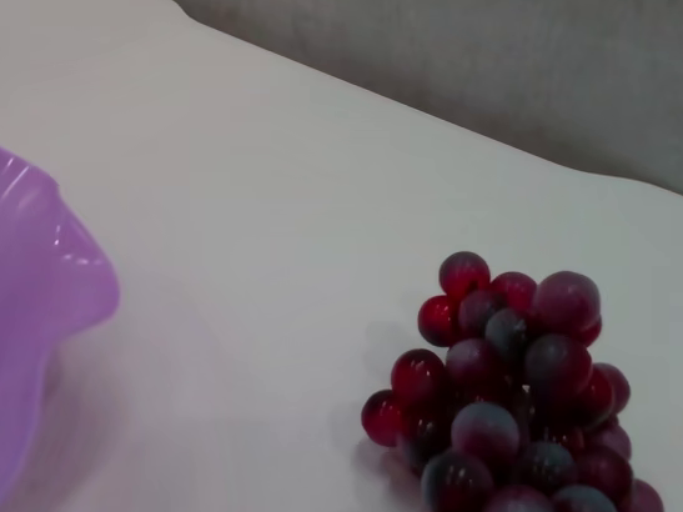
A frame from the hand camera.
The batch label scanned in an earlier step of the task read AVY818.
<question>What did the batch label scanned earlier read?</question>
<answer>AVY818</answer>
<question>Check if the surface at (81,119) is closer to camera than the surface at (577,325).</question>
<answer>No</answer>
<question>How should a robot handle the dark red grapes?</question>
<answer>The grapes should be grasped gently around the cluster so that none are crushed or pulled loose.</answer>
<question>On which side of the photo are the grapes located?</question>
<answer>The grapes are on the right side of the photo.</answer>
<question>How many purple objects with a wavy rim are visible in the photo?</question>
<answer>There is one purple object with a wavy rim.</answer>
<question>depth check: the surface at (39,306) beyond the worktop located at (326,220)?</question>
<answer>No</answer>
